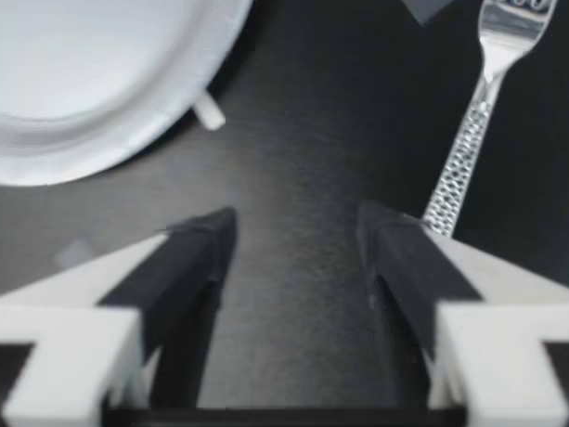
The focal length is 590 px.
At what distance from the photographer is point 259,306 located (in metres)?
0.276

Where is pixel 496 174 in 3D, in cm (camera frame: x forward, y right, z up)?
(24.1, 8.6, 1.6)

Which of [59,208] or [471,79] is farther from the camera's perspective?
[59,208]

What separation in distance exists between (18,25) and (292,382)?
21.7cm

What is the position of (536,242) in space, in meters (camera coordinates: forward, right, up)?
(0.239, 0.102, -0.012)

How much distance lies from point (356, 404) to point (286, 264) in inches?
2.78

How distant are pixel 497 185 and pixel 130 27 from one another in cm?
17.7

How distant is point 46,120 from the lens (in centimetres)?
28.5

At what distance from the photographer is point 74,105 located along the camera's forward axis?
28.2 centimetres

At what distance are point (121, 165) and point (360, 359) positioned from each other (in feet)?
0.479

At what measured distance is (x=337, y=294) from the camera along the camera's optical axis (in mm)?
264

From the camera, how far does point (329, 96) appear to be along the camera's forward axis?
25.8cm

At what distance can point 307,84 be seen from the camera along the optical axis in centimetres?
26.1

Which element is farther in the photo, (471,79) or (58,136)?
(58,136)

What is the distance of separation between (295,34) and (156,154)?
0.086 metres

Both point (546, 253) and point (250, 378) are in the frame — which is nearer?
point (546, 253)

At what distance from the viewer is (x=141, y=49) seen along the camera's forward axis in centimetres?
27.3

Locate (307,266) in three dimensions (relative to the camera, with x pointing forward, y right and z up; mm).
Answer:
(267, 10, -24)

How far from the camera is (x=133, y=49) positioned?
0.274 metres

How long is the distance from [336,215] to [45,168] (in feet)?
0.441

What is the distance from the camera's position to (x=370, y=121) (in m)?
0.254
